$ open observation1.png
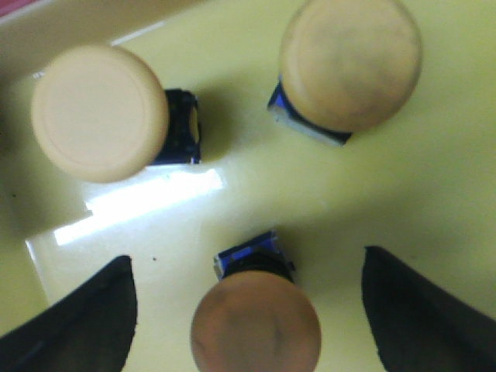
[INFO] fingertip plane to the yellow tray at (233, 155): 7.8 cm
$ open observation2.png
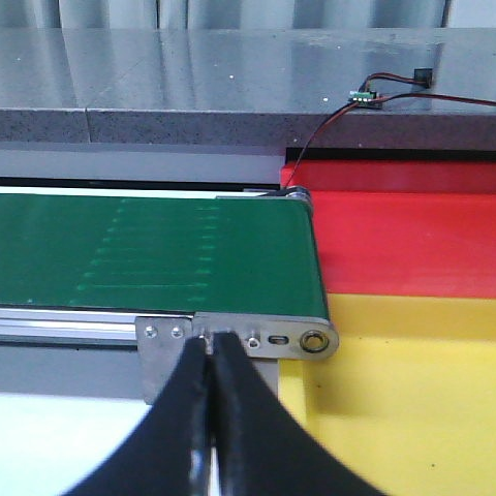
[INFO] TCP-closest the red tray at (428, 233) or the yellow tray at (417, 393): The yellow tray
